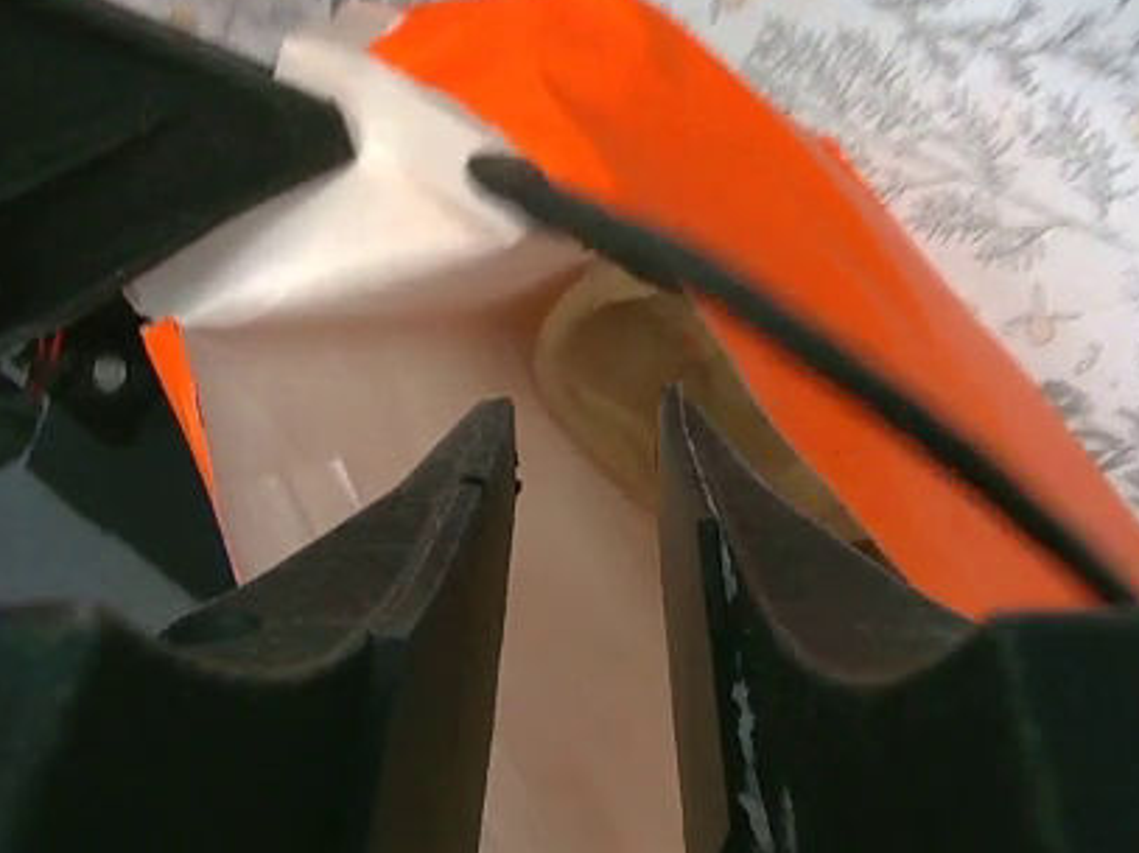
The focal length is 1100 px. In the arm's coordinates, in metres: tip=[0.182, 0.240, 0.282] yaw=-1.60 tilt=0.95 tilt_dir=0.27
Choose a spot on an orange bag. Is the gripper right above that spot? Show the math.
Orange bag: pixel (603, 90)
Spot straight below the gripper: (880, 347)
Error right in the picture ~ -0.019 m
Error up in the picture ~ 0.055 m
Picture right, in the arm's axes = (cos(yaw), sin(yaw)) = (cos(-1.60), sin(-1.60)) = (-0.029, -1.000)
Picture up, in the arm's axes = (-sin(yaw), cos(yaw)) = (1.000, -0.029)
Move = error right * picture right + error up * picture up = -0.019 * (-0.029, -1.000) + 0.055 * (1.000, -0.029) = (0.056, 0.017) m
Target = tip + move = (0.182, 0.240) + (0.056, 0.017) = (0.238, 0.257) m
Distance to move = sqrt(0.056**2 + 0.017**2) = 0.059 m
Lined up (within 0.02 m)? 0.059 >= 0.02, so no
